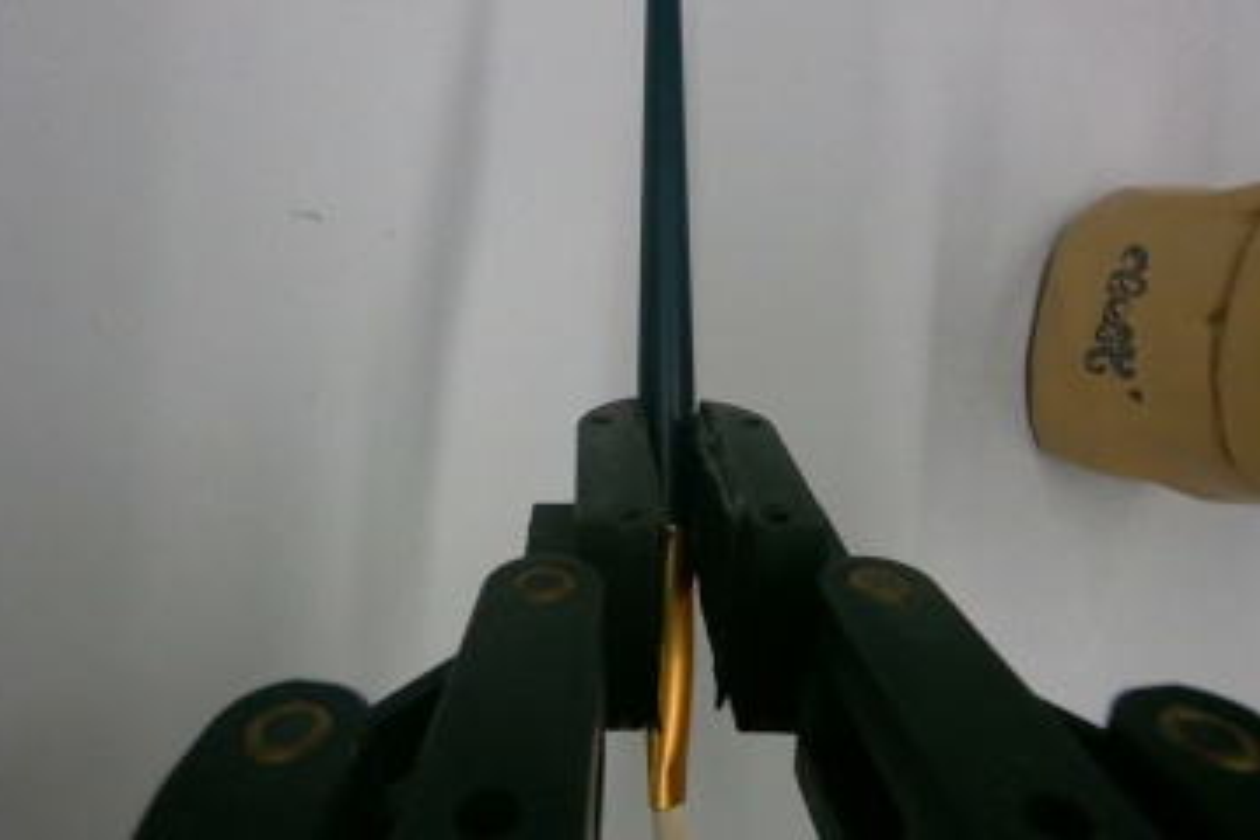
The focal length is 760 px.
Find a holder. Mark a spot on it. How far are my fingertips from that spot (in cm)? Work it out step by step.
Where the fingertips would meet: at (664, 463), depth ≈ 11.2 cm
Holder: at (1212, 351), depth ≈ 16.2 cm
Forward = object depth - fingertip depth = 16.2 - 11.2 = 5.0 cm
Right of the fingertips ≈ 12.2 cm
Down from the fingertips ≈ -2.1 cm
Distance = √(forward² + right² + down²) = √(5.0² + 12.2² + (-2.1)²) = 13.4 cm
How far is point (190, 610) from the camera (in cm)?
17.7
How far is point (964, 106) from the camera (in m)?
0.212
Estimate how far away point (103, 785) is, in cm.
17.5
